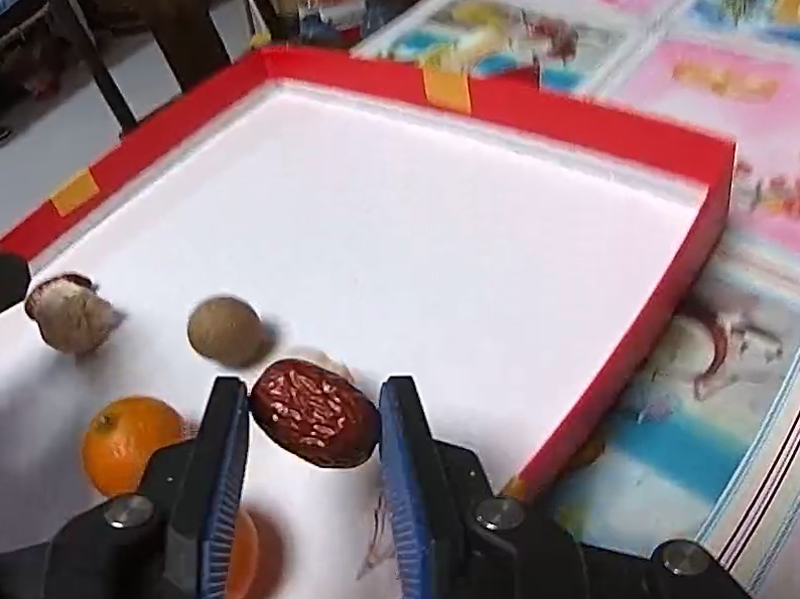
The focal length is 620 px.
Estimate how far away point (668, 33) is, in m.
0.279
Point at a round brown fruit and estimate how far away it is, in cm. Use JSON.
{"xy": [223, 330], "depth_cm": 18.7}
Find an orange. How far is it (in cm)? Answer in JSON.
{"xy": [127, 430], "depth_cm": 15.7}
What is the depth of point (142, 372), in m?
0.211
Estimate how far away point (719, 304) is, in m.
0.160
